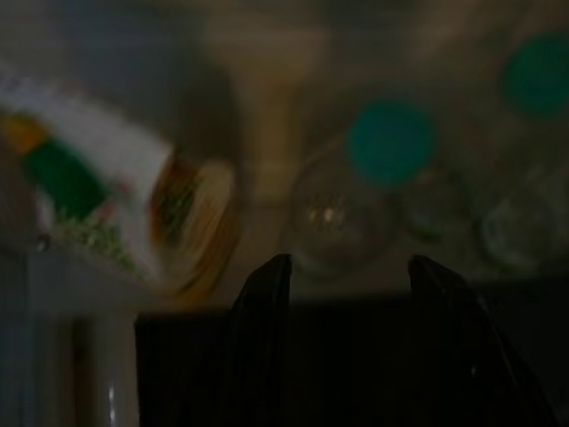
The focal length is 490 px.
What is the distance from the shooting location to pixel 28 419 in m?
0.347

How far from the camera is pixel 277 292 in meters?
0.091

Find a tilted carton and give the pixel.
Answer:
(104, 203)

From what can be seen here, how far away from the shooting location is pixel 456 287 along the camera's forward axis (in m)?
0.091

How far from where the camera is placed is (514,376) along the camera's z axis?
72 millimetres
